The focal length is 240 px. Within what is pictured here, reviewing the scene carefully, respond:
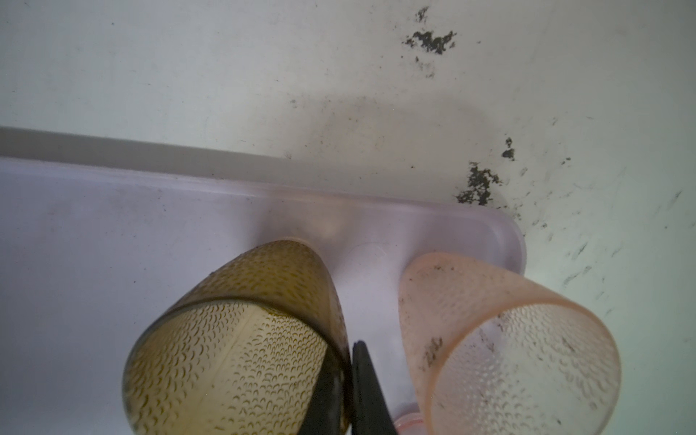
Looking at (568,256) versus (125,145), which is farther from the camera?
(568,256)

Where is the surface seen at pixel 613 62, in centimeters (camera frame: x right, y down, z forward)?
(16.4, -8.8, 15.0)

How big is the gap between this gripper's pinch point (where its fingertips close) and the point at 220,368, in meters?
0.059

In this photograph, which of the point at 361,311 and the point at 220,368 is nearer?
the point at 220,368

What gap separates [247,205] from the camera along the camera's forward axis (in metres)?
0.143

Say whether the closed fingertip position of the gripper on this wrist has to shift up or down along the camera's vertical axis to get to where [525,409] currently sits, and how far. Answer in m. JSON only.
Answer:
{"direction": "down", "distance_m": 0.034}

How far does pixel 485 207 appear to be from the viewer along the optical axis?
0.485ft

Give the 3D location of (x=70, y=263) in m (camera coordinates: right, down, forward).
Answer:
(-0.160, 0.027, 0.141)

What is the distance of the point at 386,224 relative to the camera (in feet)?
0.500

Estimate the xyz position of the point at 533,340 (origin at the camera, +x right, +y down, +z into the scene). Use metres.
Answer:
(0.094, 0.060, 0.123)

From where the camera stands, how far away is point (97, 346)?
15.1cm

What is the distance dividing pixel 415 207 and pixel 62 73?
20.3cm

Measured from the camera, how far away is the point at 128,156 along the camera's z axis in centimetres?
13.4

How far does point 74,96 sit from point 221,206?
91 millimetres

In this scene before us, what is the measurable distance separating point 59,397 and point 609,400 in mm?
293

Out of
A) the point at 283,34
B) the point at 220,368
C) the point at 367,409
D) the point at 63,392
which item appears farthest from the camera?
the point at 63,392

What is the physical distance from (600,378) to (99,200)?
0.249 m

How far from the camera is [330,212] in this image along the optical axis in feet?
0.486

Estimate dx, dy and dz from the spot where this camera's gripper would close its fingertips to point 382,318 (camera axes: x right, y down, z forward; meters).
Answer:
(0.025, 0.016, 0.070)

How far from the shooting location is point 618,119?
0.157 metres

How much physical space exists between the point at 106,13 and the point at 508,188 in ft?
0.799

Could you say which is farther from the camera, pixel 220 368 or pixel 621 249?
pixel 621 249

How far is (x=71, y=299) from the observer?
0.475 feet

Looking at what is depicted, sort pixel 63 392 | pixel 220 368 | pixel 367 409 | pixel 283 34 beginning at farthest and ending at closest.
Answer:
pixel 63 392
pixel 283 34
pixel 220 368
pixel 367 409

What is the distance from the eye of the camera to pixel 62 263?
0.462ft

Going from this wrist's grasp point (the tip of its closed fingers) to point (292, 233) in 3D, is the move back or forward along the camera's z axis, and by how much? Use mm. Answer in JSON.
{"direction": "forward", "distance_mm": 54}

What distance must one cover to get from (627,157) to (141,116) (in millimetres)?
300
